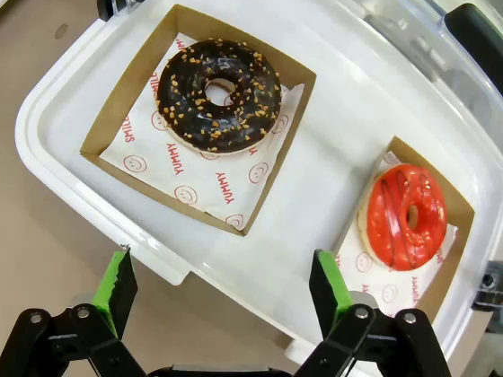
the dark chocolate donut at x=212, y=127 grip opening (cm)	8.8
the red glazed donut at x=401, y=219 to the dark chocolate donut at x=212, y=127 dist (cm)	16.5
